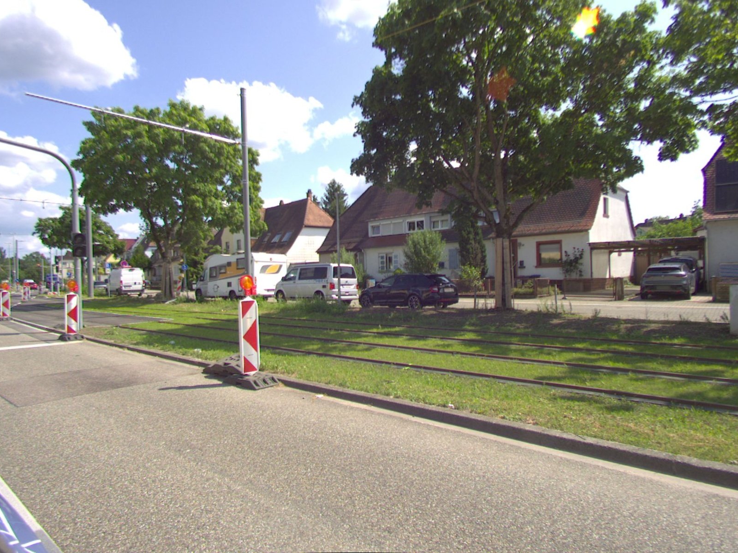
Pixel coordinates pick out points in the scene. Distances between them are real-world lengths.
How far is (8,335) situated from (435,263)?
22.1 meters

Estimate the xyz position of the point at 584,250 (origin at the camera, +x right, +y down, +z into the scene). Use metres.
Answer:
(12.14, -1.44, 26.27)

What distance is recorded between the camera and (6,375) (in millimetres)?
7535

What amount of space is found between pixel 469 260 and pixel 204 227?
17375 mm

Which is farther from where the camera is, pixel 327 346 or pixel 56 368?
pixel 327 346

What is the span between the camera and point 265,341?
1168 cm

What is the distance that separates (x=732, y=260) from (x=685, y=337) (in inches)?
647

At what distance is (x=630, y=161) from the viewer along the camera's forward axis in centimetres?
1359

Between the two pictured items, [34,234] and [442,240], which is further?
[34,234]

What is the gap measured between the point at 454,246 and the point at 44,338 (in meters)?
24.7

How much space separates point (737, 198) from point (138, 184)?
32519 mm

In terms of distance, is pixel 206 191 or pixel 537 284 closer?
pixel 537 284

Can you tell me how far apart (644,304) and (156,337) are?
1804 centimetres

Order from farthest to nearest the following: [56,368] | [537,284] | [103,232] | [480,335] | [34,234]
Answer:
1. [103,232]
2. [34,234]
3. [537,284]
4. [480,335]
5. [56,368]

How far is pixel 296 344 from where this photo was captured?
10962 mm

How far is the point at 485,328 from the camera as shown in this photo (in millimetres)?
12737

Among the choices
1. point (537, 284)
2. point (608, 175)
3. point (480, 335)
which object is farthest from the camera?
point (537, 284)

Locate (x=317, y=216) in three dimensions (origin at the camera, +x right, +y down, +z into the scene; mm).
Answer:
(-5577, -6326, 49520)

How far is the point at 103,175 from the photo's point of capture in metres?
27.1

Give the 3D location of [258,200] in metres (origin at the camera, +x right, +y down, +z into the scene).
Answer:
(-7.83, -5.20, 32.17)

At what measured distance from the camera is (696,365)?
289 inches

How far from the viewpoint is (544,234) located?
27.5m

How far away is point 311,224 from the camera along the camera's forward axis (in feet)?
157
